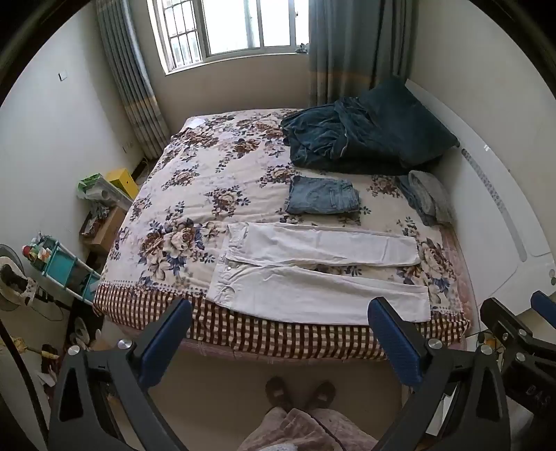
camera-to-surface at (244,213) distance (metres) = 0.977
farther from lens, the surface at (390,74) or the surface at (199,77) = surface at (199,77)
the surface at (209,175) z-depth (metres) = 1.155
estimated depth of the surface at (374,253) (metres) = 0.830
